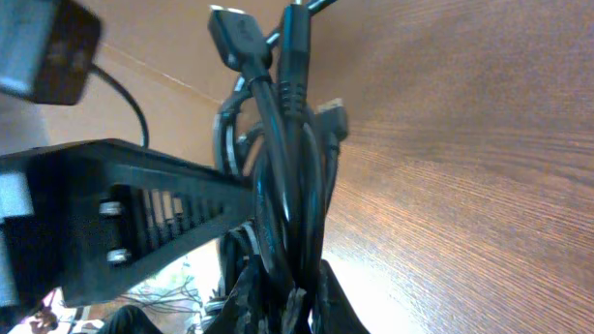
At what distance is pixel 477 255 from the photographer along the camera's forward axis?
241mm

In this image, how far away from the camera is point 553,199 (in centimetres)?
21.4

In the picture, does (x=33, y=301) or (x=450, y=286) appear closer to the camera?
(x=33, y=301)

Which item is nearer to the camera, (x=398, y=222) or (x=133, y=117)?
(x=398, y=222)

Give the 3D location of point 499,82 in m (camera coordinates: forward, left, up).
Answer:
(0.277, -0.181, 0.075)

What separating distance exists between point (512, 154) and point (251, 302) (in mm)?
256

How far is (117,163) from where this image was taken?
0.405ft

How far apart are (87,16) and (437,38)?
34.9cm

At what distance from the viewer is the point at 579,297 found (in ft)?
0.61

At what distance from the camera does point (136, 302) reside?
2207mm

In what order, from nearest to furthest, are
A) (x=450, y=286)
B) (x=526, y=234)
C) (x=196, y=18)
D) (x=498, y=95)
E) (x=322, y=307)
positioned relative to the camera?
(x=322, y=307)
(x=526, y=234)
(x=450, y=286)
(x=498, y=95)
(x=196, y=18)

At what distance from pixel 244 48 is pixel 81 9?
73 mm

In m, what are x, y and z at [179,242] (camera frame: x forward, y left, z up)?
(0.136, 0.051, -0.033)

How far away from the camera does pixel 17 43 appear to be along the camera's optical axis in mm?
112

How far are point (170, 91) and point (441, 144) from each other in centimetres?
67.9

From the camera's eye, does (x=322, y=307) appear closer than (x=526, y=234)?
Yes

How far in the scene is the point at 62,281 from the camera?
12.2 cm

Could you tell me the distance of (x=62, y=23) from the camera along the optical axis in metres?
0.12

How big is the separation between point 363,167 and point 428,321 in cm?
18.1

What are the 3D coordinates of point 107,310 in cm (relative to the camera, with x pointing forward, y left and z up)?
(195.9, 118.4, -89.6)

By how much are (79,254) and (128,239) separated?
0.02 metres

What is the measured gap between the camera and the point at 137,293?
7.218 ft

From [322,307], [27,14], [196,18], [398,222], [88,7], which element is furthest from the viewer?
[196,18]
